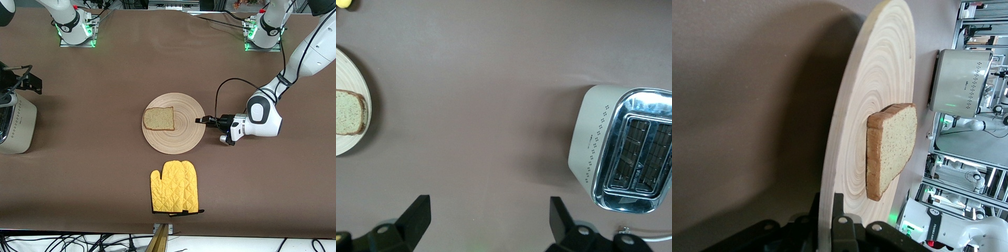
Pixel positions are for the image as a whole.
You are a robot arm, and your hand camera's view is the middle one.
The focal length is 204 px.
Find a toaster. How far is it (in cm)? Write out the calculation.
Position in the image: (621, 152)
Edges: (617, 211), (624, 88)
Span in pixels = sqrt((624 - 617)^2 + (211 - 88)^2) = 123 px
True span ≈ 24.7 cm
Distance = focal length * true span / span in pixels = 204 * 24.7 / 123 = 41.0 cm
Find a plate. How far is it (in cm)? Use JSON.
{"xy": [350, 74], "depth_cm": 48.5}
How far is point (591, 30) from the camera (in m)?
0.489
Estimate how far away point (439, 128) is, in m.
0.543
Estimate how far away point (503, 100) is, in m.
0.527
